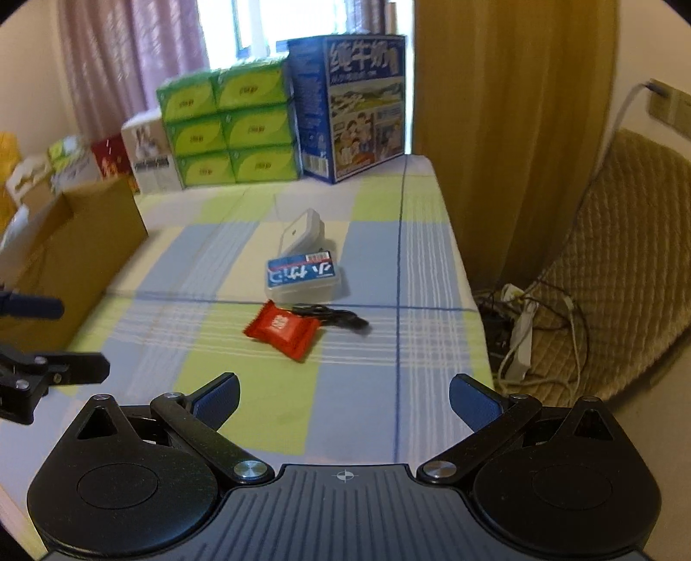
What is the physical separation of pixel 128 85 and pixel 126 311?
5.106 ft

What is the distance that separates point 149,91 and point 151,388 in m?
1.664

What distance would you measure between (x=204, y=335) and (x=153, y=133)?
1.585 ft

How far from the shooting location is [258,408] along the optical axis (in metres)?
0.275

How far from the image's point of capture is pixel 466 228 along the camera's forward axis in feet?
2.576

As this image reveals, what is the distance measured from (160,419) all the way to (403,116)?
27.35 inches

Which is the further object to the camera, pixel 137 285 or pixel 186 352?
pixel 137 285

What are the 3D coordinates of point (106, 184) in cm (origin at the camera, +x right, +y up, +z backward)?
(-40.8, 19.6, -41.7)

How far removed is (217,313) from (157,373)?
10.2 cm

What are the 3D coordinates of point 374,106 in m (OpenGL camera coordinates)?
(0.057, 0.362, -0.533)

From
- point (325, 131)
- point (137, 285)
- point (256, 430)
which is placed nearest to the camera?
point (256, 430)

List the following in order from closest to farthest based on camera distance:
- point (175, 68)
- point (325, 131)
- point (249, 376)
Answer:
point (249, 376) < point (325, 131) < point (175, 68)

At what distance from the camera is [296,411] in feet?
0.894

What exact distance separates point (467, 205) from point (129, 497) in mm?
820

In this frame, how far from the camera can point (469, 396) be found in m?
0.108

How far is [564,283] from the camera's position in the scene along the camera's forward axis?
0.676 metres

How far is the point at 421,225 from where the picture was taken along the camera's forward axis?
463 mm

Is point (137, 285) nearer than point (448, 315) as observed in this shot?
No

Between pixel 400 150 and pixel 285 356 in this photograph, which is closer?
pixel 285 356

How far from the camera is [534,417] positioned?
0.073 metres

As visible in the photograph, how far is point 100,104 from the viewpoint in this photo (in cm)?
122.8

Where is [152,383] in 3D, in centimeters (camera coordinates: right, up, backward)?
(-20.6, -9.1, -29.4)

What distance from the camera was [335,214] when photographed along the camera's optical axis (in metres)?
0.496
